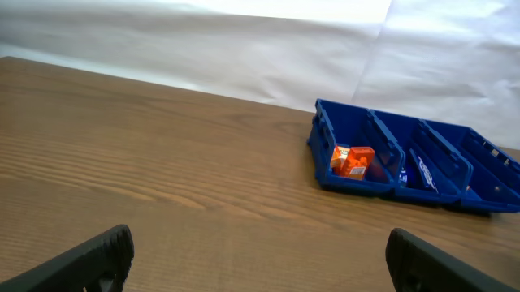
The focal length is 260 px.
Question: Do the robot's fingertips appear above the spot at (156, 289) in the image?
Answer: yes

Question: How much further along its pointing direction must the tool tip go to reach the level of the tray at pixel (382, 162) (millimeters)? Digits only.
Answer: 282

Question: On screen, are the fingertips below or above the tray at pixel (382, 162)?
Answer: below

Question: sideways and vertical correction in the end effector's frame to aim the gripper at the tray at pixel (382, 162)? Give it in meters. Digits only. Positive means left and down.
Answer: (-0.173, 0.123)

